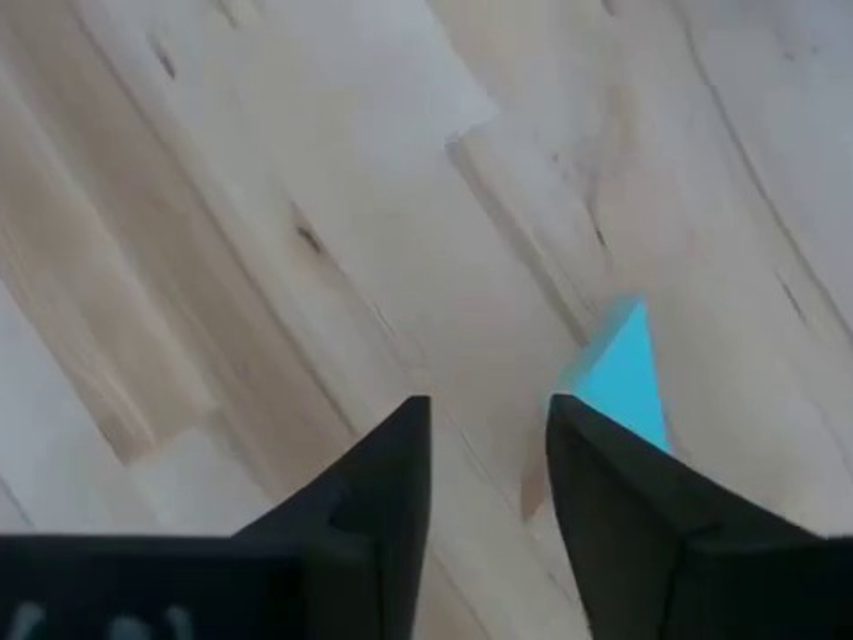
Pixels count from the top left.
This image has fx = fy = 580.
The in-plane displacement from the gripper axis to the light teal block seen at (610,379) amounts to 4 cm right and 2 cm down.
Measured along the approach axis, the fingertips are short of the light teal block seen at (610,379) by 6 cm.
